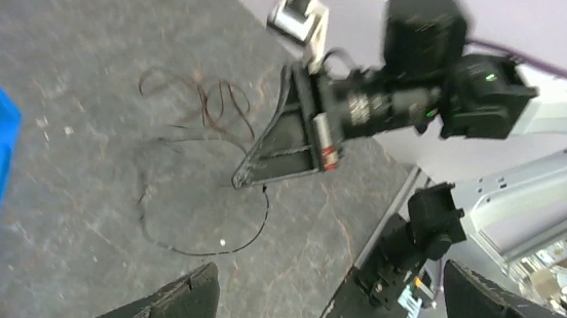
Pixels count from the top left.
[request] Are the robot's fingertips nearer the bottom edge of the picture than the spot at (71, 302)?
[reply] No.
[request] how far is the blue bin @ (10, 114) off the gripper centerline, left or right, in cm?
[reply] Probably 26.2cm to the left.
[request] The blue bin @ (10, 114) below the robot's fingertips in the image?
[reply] No.
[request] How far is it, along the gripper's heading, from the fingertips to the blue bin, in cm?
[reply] 19.5cm or so.
